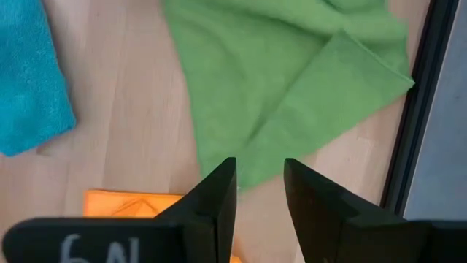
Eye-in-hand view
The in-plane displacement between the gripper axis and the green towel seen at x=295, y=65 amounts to 68 mm right and 30 mm up.
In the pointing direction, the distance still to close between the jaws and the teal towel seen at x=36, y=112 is 176 mm.
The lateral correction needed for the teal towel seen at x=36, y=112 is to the left.
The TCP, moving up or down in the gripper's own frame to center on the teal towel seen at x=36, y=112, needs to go 21 mm down.
